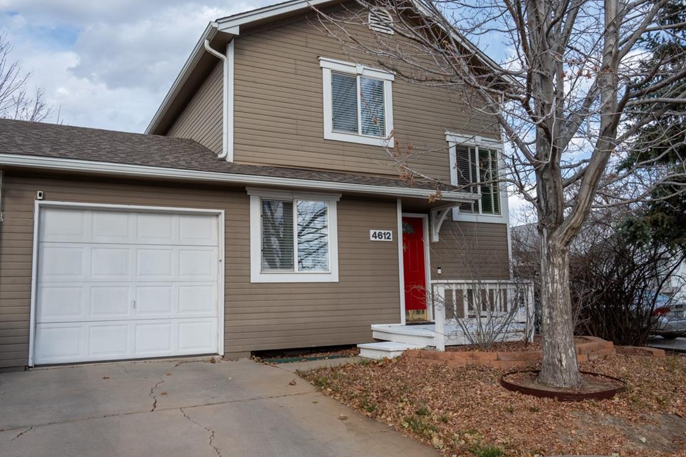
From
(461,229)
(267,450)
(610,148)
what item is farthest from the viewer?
(461,229)

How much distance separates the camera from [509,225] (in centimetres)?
1238

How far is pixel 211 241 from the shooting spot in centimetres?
918

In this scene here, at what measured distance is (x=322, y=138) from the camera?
34.2ft

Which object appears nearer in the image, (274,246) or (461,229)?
(274,246)

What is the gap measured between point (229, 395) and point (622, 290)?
739 cm

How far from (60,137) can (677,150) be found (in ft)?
32.2

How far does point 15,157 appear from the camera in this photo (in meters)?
7.54

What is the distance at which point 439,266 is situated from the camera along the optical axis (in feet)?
37.1

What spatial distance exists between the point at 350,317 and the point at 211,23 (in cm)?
555

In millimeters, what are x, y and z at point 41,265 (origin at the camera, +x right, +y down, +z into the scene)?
(-4175, 510, 8000)

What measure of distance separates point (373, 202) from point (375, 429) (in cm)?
576

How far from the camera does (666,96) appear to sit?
6.54 meters

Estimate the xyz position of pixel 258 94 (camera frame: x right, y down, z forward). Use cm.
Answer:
(-148, -236, 994)

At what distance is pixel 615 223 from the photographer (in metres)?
10.6

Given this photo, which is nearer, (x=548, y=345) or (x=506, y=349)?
(x=548, y=345)

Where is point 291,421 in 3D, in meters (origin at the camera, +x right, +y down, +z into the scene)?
(-0.49, 1.85, 5.39)

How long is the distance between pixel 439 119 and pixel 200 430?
335 inches

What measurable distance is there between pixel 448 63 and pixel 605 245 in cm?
628

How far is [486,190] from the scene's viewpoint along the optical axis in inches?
477

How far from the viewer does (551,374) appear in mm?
5752

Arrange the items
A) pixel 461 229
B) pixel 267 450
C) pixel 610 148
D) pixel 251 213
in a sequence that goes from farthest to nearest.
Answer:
pixel 461 229 → pixel 251 213 → pixel 610 148 → pixel 267 450
